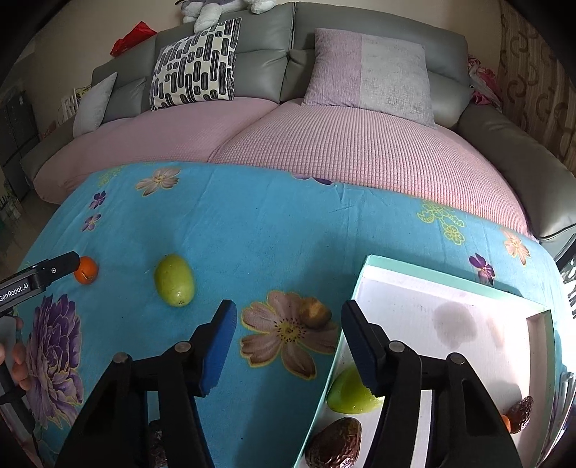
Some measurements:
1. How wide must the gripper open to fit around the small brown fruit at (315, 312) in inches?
about 1.0 inches
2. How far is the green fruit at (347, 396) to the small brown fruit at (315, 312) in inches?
about 2.7 inches
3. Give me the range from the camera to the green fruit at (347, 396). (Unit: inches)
about 4.4 inches
